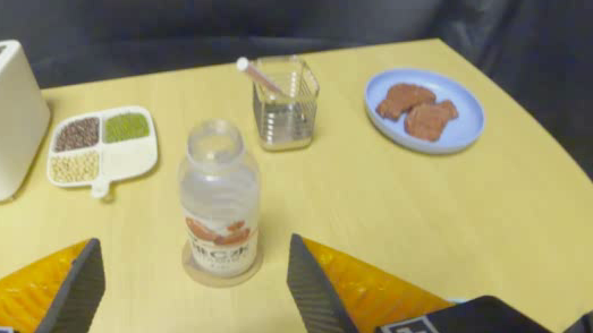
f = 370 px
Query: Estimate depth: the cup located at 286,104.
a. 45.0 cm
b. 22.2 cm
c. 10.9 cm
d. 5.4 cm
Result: a
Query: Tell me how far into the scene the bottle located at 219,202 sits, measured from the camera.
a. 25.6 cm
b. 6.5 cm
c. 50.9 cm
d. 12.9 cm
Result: a
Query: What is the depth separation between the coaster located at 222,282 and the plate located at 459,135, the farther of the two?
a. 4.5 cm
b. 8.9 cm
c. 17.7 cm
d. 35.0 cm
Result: c
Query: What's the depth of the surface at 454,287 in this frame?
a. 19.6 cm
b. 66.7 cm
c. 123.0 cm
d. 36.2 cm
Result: d
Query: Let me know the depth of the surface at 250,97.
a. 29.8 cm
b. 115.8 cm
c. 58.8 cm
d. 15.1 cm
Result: c
